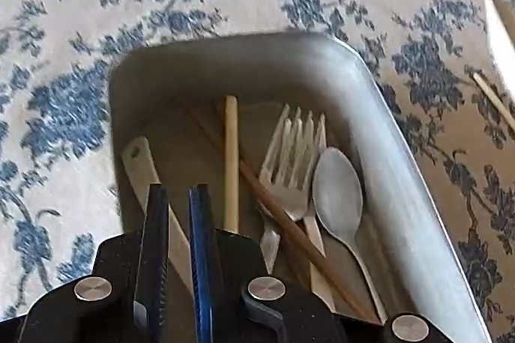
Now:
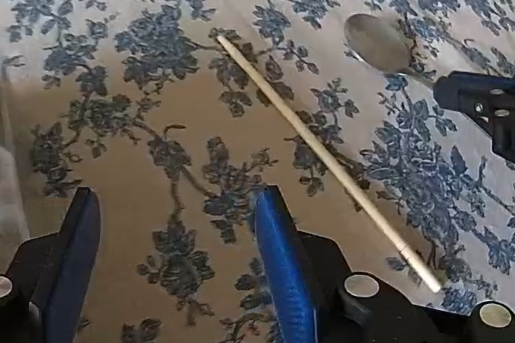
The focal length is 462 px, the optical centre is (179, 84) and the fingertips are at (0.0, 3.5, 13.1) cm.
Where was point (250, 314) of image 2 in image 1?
out of view
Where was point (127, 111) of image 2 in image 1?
[421, 132]
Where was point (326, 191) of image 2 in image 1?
out of view
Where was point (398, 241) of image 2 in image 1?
out of view
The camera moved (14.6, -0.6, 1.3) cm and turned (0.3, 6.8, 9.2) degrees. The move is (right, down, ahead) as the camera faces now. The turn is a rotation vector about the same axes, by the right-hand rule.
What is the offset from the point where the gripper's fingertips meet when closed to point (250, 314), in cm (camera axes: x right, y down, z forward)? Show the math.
Same point in image 1: out of view, so can't triangulate
Depth by eye: about 17.7 cm
Right of the camera: about 3.0 cm
Down from the camera: about 9.8 cm
Offset = (right, down, depth) - fingertips = (3.0, 9.8, 17.7) - (0.0, 3.5, 13.1) = (3.0, 6.3, 4.6) cm
If I closed now, would that point be between the fingertips? no
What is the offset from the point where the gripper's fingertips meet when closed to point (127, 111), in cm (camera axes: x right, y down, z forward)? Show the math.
Same point in image 1: (421, 132)
Lens distortion: too large to triangulate
Depth by eye: about 25.2 cm
Right of the camera = (x - centre x) * depth / focal length = (127 - 179) * 25.2 / 462 = -2.8 cm
Down from the camera = (y - centre y) * depth / focal length = (111 - 84) * 25.2 / 462 = 1.5 cm
Offset = (right, down, depth) - fingertips = (-2.8, 1.5, 25.2) - (0.0, 3.5, 13.1) = (-2.8, -2.0, 12.1) cm
If I closed now, would that point be between the fingertips? no
